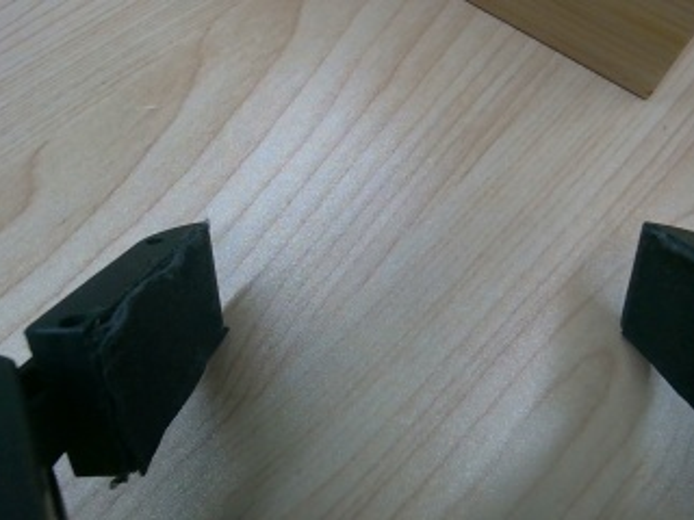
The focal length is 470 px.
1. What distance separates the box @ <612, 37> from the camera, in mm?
110 millimeters from the camera.
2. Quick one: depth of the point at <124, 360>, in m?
0.065 meters from the camera.
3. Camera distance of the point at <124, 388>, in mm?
65 millimeters or so.
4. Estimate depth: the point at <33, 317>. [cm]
The camera is 10.5 centimeters from the point at <33, 317>.
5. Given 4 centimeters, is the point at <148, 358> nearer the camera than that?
No
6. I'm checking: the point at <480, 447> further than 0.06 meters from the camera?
Yes
